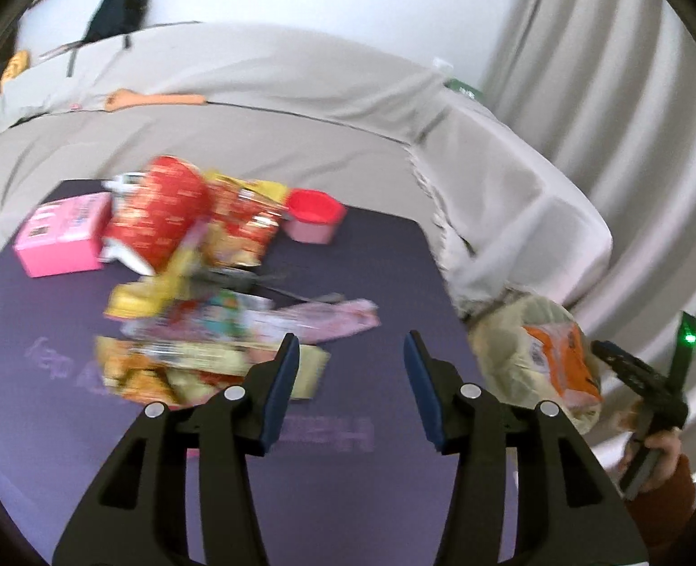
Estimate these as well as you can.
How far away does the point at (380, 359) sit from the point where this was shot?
0.219 metres.

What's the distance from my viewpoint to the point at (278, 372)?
0.087 metres.

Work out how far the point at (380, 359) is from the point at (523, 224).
0.290 metres.

